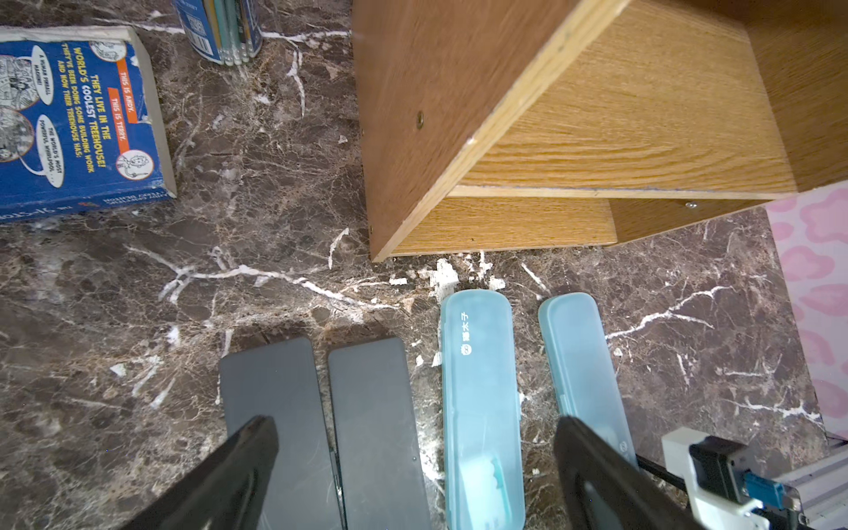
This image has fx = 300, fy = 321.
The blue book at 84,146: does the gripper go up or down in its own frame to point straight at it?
up
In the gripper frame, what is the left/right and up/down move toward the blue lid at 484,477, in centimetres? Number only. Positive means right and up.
[6.5, -20.1]
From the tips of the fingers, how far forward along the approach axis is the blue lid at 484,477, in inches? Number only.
3.9
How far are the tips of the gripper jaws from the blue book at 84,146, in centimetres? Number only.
30.7
